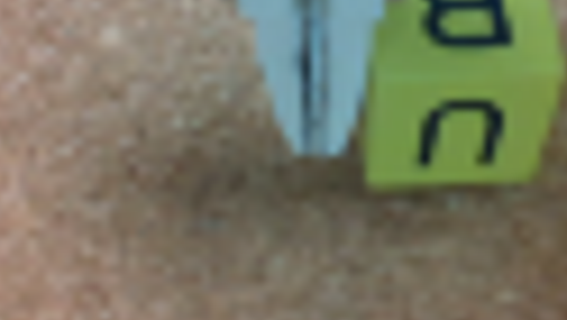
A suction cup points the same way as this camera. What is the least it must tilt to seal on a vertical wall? Approx. 57 deg.
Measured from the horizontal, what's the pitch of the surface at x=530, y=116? Approx. 89 deg.
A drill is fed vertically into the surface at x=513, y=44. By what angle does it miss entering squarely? Approx. 6 deg.
